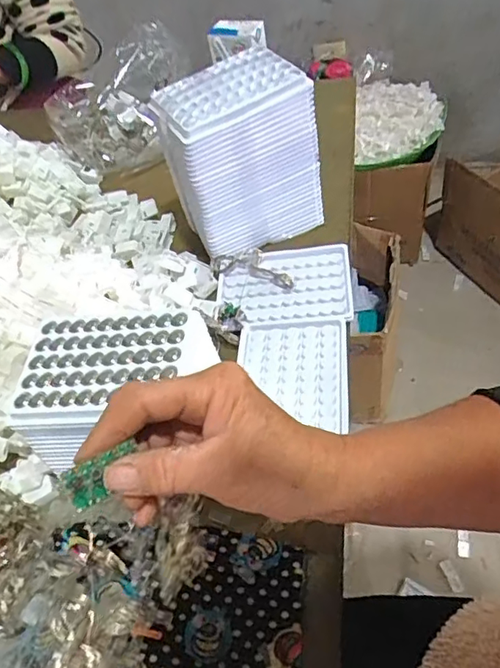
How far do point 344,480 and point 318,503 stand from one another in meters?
0.02

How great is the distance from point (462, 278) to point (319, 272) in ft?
3.28

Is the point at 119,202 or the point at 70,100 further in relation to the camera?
the point at 70,100

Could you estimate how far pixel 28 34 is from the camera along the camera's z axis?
1.00 metres

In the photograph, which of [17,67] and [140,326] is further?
[17,67]

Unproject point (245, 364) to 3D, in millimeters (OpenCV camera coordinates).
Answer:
(-4, 27, 480)

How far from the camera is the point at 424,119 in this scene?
4.290ft

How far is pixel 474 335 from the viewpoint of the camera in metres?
1.31

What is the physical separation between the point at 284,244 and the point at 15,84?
27.89 inches

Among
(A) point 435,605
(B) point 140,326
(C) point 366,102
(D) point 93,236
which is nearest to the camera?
(B) point 140,326

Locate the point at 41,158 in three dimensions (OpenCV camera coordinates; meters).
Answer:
(-0.277, -0.232, 0.711)

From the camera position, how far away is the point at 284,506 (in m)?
0.26

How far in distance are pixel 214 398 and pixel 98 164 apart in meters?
0.53

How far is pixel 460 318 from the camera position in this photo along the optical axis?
1.36 meters

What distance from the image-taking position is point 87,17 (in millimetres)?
1645

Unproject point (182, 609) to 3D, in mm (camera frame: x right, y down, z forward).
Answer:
(-45, 184, 359)

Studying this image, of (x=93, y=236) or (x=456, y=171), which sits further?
(x=456, y=171)

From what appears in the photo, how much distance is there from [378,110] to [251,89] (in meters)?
1.02

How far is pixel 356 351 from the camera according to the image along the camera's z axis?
3.286 feet

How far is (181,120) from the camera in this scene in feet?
1.51

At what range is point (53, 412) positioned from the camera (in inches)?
14.42

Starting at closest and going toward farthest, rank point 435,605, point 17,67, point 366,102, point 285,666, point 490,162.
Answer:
point 285,666, point 435,605, point 17,67, point 366,102, point 490,162

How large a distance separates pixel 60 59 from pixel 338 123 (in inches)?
25.96
